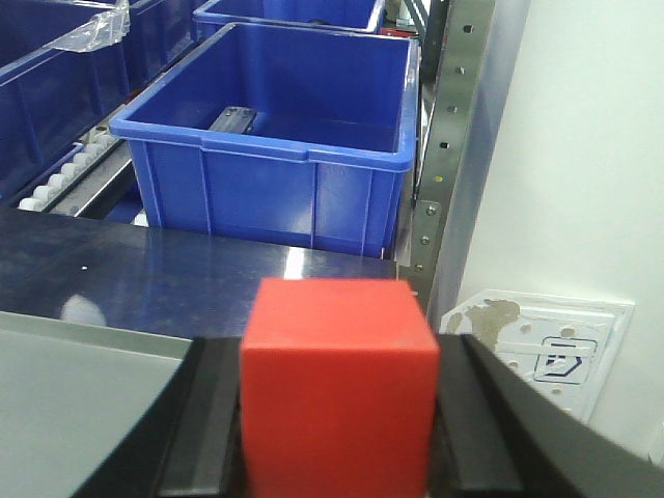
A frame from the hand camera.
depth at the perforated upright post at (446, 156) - 71.0 centimeters
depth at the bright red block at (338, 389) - 8.5 centimeters
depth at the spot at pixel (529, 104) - 74.4 centimeters
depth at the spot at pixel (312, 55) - 96.4 centimeters
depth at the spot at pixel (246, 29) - 95.7 centimeters
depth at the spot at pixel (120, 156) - 83.4 centimeters
